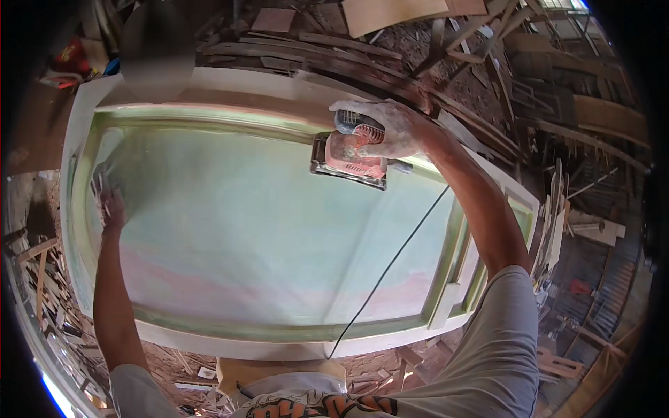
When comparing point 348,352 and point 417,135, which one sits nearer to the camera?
point 417,135

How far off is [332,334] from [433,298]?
385 millimetres

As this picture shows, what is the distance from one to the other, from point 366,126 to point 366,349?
2.126ft

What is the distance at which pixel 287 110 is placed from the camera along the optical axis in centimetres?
41.0

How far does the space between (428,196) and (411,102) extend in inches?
38.52

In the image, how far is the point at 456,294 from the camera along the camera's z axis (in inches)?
26.83

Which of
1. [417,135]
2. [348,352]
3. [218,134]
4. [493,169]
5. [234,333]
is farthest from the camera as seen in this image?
[493,169]

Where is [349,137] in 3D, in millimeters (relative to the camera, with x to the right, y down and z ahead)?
(35, -154, 393)

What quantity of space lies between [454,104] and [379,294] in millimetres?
1497

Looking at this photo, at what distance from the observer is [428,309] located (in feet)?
2.239

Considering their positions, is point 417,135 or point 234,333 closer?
point 417,135

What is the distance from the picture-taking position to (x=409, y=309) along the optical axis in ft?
2.164

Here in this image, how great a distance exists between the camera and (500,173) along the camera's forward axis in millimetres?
710

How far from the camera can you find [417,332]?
2.220 feet

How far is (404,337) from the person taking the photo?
2.145 feet

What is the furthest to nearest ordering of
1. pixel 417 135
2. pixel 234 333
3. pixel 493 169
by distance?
pixel 493 169, pixel 234 333, pixel 417 135

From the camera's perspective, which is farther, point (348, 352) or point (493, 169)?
point (493, 169)

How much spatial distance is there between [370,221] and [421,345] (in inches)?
90.65

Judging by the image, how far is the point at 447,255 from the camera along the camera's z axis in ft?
2.152

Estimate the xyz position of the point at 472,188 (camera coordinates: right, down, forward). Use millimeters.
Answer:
(213, -45, 272)

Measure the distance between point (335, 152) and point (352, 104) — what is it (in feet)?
0.342

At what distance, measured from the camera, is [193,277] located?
0.411 metres

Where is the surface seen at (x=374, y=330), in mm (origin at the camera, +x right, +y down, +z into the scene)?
(143, 381, 642)
